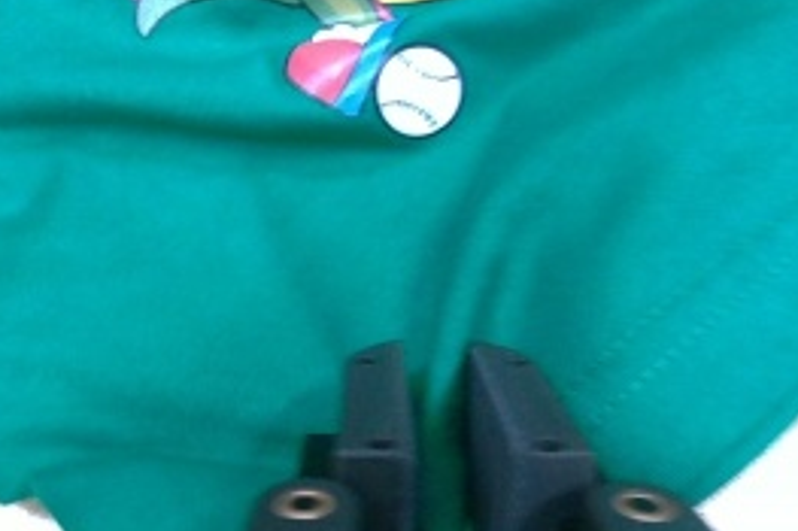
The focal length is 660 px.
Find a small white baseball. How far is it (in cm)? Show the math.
Position in the image: (420, 92)
Edge pixels: (377, 91), (459, 91)
Size in the image = 459 − 377 = 82 px
Physical size ≈ 1.6 cm
Depth = focal length × physical size / size in the image = 660 × 1.6 / 82 = 12.9 cm
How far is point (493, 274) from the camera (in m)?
0.11
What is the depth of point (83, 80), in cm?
13.7
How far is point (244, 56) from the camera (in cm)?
14.0
